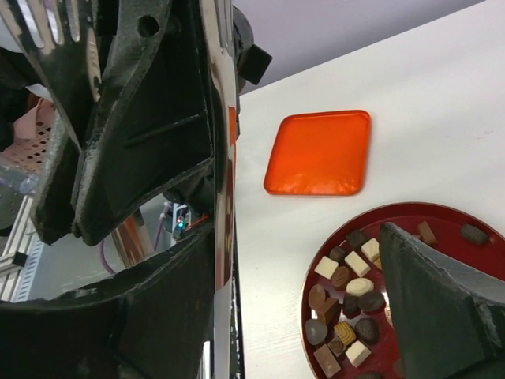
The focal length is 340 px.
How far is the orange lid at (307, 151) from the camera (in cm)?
67.3
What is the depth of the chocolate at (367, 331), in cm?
42.2
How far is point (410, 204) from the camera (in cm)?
50.4
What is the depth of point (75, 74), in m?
0.118
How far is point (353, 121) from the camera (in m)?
0.648
